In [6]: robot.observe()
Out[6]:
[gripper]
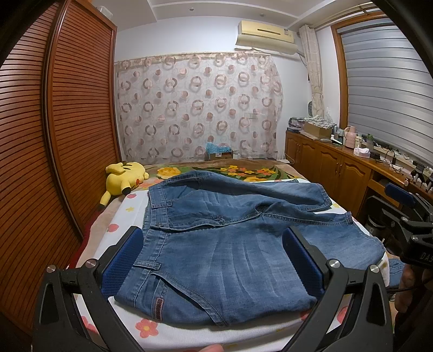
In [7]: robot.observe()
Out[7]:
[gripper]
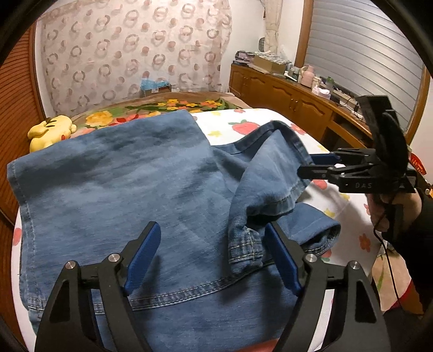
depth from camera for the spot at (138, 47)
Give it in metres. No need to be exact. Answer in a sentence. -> The spot at (138, 47) has a depth from the camera of 1.3 m.
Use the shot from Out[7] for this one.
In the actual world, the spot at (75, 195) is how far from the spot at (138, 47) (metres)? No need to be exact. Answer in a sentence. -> In the real scene, the spot at (75, 195) and the spot at (138, 47) are separated by 1.9 m, point to point.
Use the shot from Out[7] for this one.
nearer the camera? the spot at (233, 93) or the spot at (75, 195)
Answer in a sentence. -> Of the spot at (233, 93) and the spot at (75, 195), the shallower in depth is the spot at (75, 195).
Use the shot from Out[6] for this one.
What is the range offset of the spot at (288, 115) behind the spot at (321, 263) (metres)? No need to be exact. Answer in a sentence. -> The spot at (288, 115) sits deeper in the scene than the spot at (321, 263), by 2.0 m.
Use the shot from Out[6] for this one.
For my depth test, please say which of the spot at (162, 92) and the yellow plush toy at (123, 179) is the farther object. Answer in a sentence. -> Between the spot at (162, 92) and the yellow plush toy at (123, 179), the one lying at greater depth is the spot at (162, 92).
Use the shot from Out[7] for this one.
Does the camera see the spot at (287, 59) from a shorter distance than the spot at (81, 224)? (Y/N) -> N
